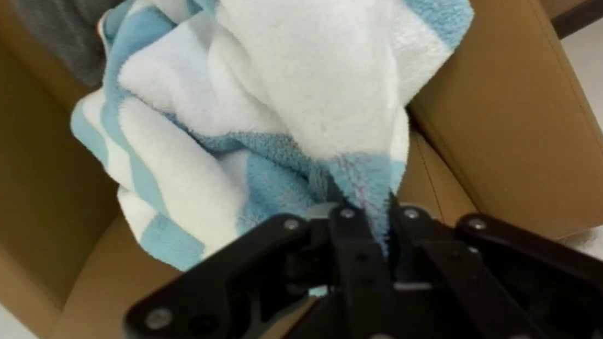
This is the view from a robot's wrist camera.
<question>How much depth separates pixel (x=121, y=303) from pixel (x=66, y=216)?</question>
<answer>Roughly 0.127 metres</answer>
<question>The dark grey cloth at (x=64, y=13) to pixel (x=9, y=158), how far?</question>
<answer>Roughly 0.199 metres</answer>
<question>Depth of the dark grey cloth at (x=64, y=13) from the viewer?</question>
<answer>Roughly 0.472 metres</answer>
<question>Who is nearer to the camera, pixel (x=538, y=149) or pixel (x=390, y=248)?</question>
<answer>Pixel (x=390, y=248)</answer>
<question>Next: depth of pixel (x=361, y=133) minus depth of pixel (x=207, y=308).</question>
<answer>Roughly 0.051 metres</answer>
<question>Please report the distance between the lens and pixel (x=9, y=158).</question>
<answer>Roughly 0.505 metres</answer>
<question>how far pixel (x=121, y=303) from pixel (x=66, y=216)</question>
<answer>Roughly 0.200 metres</answer>
